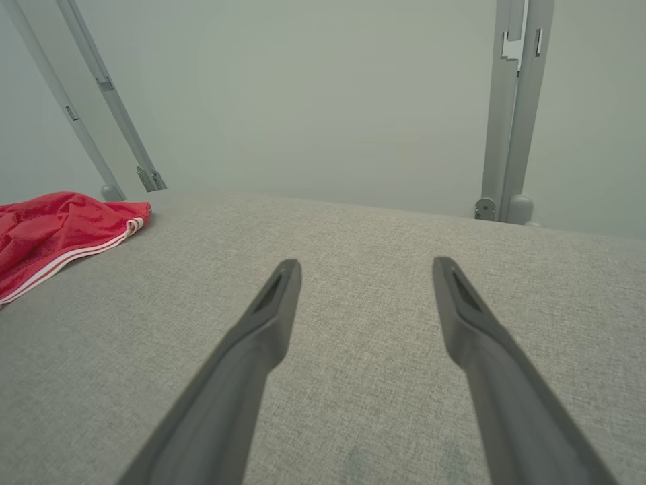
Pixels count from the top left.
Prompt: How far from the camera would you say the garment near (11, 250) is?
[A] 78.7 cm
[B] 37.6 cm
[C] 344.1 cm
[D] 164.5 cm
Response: [B] 37.6 cm

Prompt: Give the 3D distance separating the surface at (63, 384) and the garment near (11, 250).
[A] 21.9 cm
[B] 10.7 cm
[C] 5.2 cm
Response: [A] 21.9 cm

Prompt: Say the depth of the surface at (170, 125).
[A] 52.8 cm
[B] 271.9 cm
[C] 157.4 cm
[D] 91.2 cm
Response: [D] 91.2 cm

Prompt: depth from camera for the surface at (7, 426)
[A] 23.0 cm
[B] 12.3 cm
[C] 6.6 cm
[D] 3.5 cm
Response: [A] 23.0 cm

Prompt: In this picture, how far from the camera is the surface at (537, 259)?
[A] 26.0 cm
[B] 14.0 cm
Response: [A] 26.0 cm

